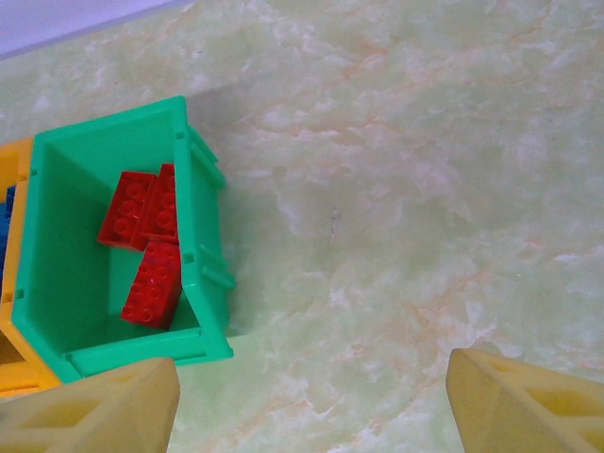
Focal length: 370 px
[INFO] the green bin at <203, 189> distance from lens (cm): 28
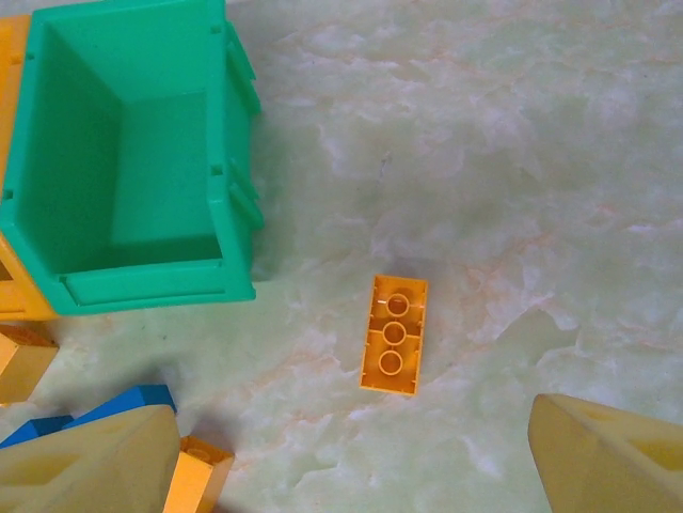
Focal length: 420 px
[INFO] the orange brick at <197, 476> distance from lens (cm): 21
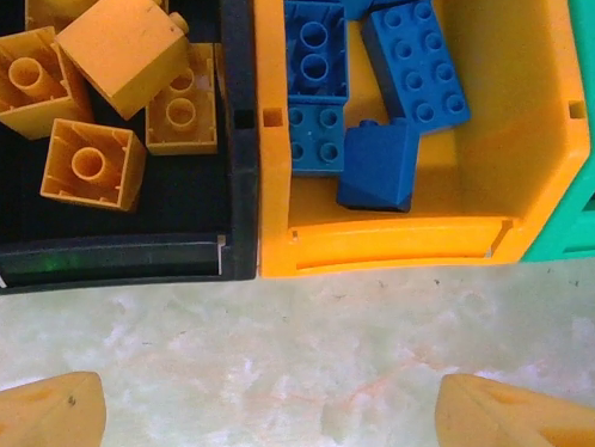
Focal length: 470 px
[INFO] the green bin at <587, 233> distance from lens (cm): 22
